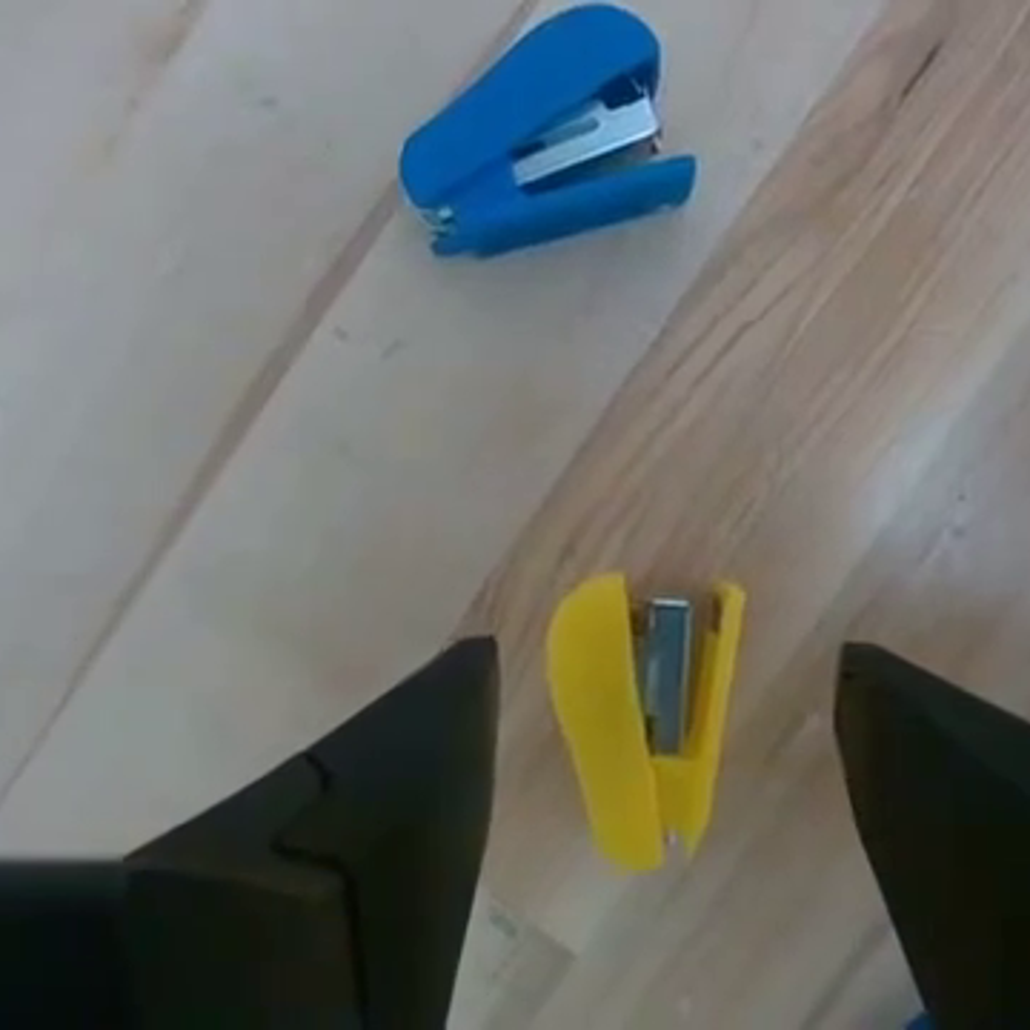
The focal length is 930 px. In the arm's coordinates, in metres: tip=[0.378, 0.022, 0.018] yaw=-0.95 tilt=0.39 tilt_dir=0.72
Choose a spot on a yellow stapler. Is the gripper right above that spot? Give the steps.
Yellow stapler: pixel (642, 656)
Going straight down, the gripper lands at: (664, 659)
Gap right in the picture ≈ -0.002 m
Gap up in the picture ≈ 0.000 m
Picture right, in the arm's axes = (cos(yaw), sin(yaw)) = (cos(-0.95), sin(-0.95)) = (0.582, -0.813)
Picture up, in the arm's axes = (-sin(yaw), cos(yaw)) = (0.813, 0.582)
Move = gap right * picture right + gap up * picture up = -0.002 * (0.582, -0.813) + 0.000 * (0.813, 0.582) = (-0.001, 0.002) m
New position = tip + move = (0.378, 0.022) + (-0.001, 0.002) = (0.377, 0.024) m
Distance to move = sqrt((-0.001)^2 + 0.002^2) = 0.002 m
Lined up (within 0.02 m)? 0.002 < 0.02, so yes
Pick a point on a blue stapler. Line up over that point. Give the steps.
Blue stapler: pixel (533, 167)
Going straight down, the gripper lands at: (664, 659)
Gap right in the picture ≈ -0.018 m
Gap up in the picture ≈ 0.067 m
Picture right, in the arm's axes = (cos(yaw), sin(yaw)) = (cos(-0.95), sin(-0.95)) = (0.582, -0.813)
Picture up, in the arm's axes = (-sin(yaw), cos(yaw)) = (0.813, 0.582)
Move = gap right * picture right + gap up * picture up = -0.018 * (0.582, -0.813) + 0.067 * (0.813, 0.582) = (0.044, 0.054) m
New position = tip + move = (0.378, 0.022) + (0.044, 0.054) = (0.422, 0.076) m
Distance to move = sqrt(0.044^2 + 0.054^2) = 0.070 m
Already lined up (within 0.02 m)? 0.070 >= 0.02, so no
